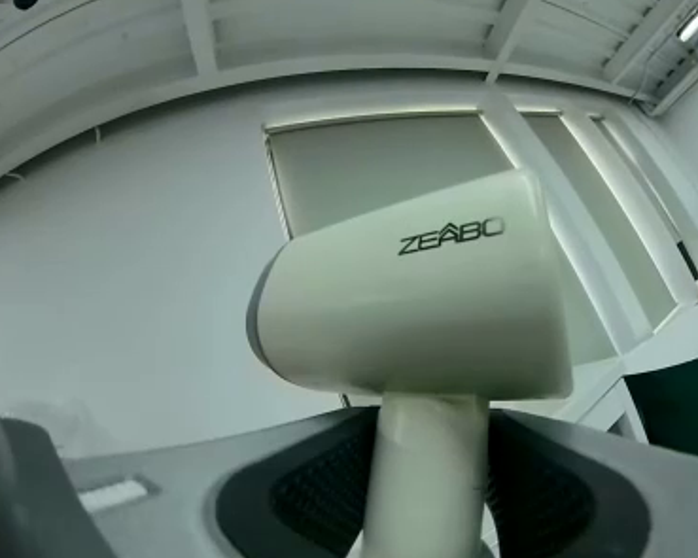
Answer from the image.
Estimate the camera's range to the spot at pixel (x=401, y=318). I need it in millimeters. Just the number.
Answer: 70
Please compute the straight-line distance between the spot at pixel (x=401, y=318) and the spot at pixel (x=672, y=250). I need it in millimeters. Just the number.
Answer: 2701
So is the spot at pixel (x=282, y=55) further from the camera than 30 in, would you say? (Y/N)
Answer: Y.
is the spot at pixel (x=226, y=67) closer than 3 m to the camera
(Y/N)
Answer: Y.
